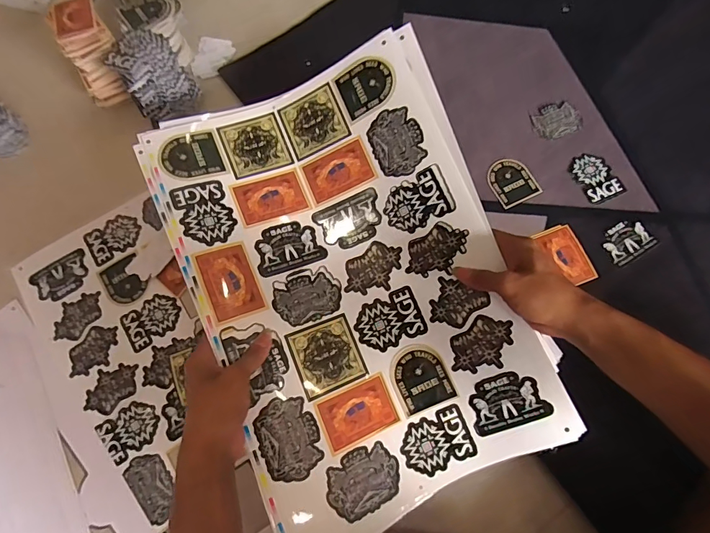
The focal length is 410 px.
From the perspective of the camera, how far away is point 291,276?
46.0cm

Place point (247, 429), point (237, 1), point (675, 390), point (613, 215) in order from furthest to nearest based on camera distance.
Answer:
1. point (237, 1)
2. point (613, 215)
3. point (247, 429)
4. point (675, 390)

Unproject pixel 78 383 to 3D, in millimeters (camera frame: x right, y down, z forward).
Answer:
(-353, 149, 520)

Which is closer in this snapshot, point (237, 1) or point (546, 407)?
point (546, 407)

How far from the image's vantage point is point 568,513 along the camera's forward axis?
1.464 feet

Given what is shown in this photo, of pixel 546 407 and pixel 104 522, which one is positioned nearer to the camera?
pixel 546 407

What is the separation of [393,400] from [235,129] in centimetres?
36.9

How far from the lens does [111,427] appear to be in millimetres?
502

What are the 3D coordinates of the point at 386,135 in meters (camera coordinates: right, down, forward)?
(0.036, -0.150, 0.467)

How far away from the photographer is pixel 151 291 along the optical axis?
55.2cm

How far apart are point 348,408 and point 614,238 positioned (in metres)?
0.41

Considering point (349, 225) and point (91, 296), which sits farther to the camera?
point (91, 296)

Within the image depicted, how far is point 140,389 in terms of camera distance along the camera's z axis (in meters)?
0.52

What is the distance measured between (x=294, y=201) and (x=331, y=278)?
0.10 meters

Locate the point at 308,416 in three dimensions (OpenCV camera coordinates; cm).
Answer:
(-4.8, 15.4, 41.9)

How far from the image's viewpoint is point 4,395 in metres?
0.52

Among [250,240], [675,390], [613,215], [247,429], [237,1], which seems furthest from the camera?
[237,1]

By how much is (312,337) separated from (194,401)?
0.13 m

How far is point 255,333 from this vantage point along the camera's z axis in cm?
42.5

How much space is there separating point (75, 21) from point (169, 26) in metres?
0.12

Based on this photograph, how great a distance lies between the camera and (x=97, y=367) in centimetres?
52.5

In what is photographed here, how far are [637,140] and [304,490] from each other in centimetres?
62.0

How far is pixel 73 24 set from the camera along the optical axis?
556mm
